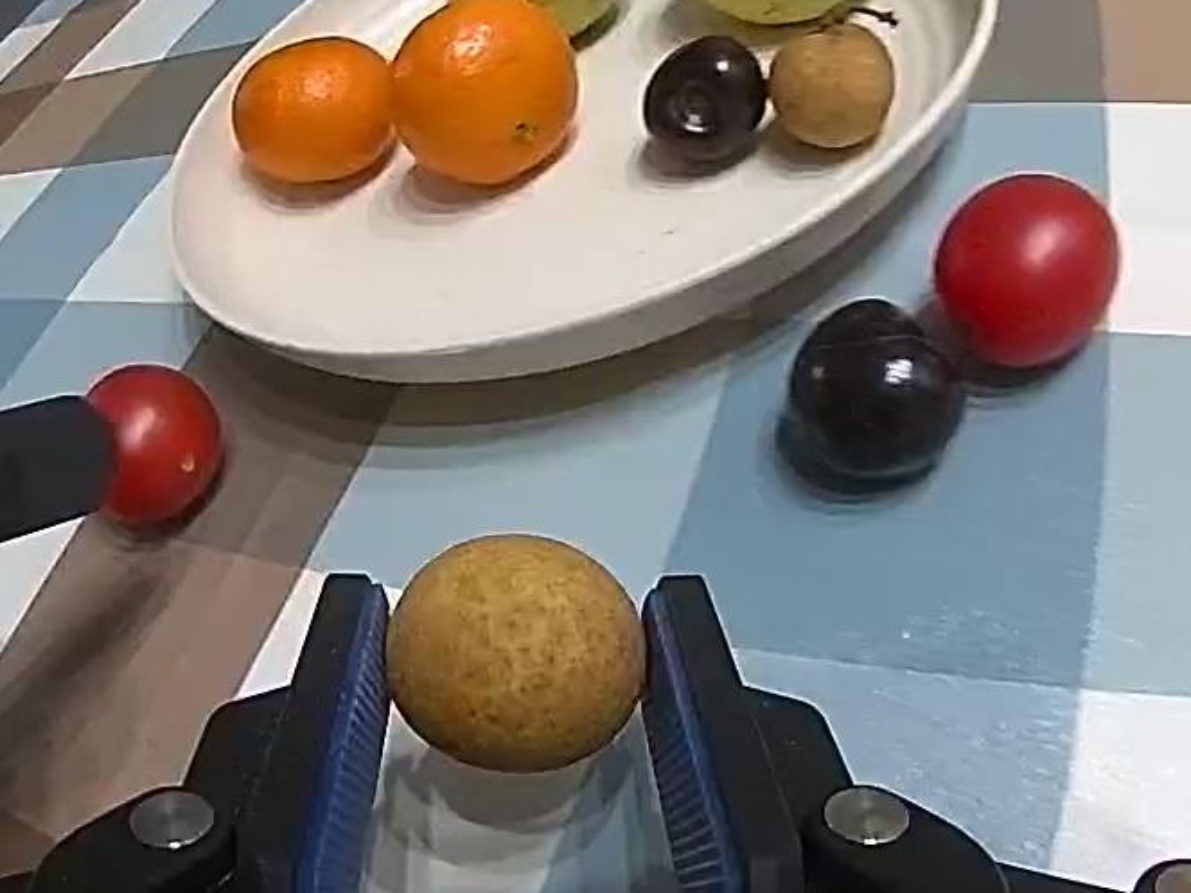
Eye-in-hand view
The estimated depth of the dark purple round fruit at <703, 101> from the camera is 21 centimetres.
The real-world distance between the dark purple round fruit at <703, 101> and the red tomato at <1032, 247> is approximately 8 centimetres.
